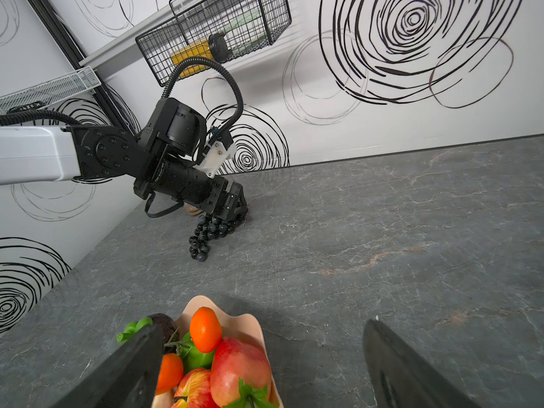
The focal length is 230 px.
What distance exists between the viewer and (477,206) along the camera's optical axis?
14.99 inches

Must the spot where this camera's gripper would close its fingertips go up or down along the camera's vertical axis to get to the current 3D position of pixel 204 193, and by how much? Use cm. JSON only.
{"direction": "up", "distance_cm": 6.6}

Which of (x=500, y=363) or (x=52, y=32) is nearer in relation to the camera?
(x=500, y=363)

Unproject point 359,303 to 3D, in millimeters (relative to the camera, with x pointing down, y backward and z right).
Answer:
(128, -319, 119)

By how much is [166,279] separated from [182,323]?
176 mm

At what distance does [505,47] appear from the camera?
0.426 m

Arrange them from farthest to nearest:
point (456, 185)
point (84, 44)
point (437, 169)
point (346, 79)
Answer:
point (84, 44) → point (346, 79) → point (437, 169) → point (456, 185)

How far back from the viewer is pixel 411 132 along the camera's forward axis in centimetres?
55.2

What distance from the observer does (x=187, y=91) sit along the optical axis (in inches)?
27.31

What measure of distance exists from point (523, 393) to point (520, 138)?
487 millimetres

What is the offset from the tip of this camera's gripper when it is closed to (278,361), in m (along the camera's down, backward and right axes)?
(0.139, -0.200, 0.013)

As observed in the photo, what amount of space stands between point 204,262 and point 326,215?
0.269m

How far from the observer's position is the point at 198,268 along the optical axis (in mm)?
468

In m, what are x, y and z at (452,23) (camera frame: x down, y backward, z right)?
(-0.309, -0.430, 0.328)

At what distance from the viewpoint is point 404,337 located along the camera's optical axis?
10.85 inches

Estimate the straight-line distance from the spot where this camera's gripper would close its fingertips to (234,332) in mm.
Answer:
227

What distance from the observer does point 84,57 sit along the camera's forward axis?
70.9 centimetres

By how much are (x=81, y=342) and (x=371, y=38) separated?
0.798 meters

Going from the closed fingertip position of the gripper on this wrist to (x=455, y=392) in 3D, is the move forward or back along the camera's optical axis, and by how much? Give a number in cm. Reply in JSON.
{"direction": "back", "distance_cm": 3.3}

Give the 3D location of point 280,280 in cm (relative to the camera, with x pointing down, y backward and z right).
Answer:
(12.0, -38.6, 1.3)

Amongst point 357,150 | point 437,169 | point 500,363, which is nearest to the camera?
point 500,363

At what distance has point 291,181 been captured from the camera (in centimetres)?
60.2

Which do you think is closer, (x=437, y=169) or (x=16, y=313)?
(x=437, y=169)

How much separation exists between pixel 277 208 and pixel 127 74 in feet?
2.164

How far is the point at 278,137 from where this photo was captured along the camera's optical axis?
68.0cm

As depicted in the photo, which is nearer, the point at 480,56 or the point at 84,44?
the point at 480,56

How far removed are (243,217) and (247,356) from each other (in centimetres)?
33.7
